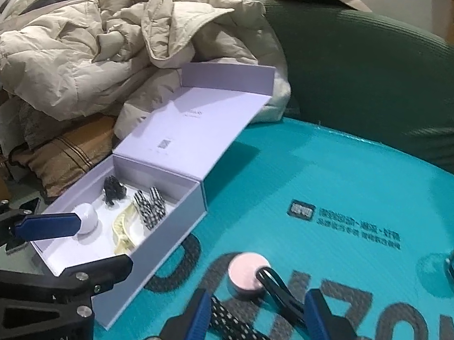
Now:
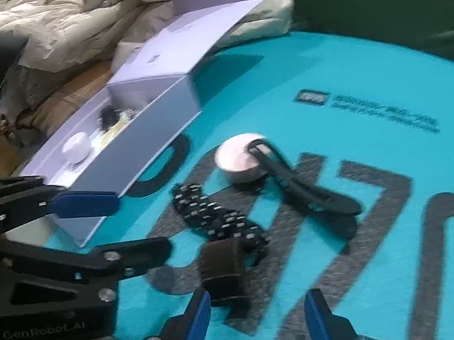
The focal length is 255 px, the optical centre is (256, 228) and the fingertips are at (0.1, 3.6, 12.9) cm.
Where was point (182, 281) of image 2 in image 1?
out of view
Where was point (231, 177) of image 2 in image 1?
[241, 291]
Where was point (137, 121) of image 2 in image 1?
[161, 226]
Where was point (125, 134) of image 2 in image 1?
[151, 237]
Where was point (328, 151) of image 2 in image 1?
[312, 271]
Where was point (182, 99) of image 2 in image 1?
[195, 204]
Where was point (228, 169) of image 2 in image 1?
[240, 286]
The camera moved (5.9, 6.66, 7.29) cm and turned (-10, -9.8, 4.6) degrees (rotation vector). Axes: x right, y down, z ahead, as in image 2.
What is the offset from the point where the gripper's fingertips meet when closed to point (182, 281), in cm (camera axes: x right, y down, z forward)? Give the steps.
Match in image 1: out of view, so can't triangulate
Depth ≈ 19.2 cm
Right of the camera ≈ -5.8 cm
Down from the camera ≈ 4.2 cm
From the fingertips = (right, down, depth) − fingertips = (-5.8, 4.2, 19.2) − (0.1, 3.6, 12.9) = (-5.9, 0.6, 6.3) cm
Would the fingertips close on that exact spot? no
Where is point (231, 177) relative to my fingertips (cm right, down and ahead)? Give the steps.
Match in image 1: (241, 291)
Lens distortion: small
With the camera's turn undone = (241, 291) rotated by (10, 9.8, -4.6) degrees = (288, 245)
Shift in y = 245 − 177 = 68 px
Pixels from centre = 245 − 228 = 17 px
Depth = (focal length × move down − pixels from centre × move ahead) / shift = (255 × 6.66 − 17 × 7.29) / 68 = (1698.3 − 123.93) / 68 = 1574.37 / 68 = 23.2 cm
Right of the camera ≈ -2.3 cm
Down from the camera ≈ -4.8 cm
From the fingertips = (right, down, depth) − fingertips = (-2.3, -4.8, 23.2) − (0.1, 3.6, 12.9) = (-2.4, -8.4, 10.3) cm
Would the fingertips close on that exact spot? no
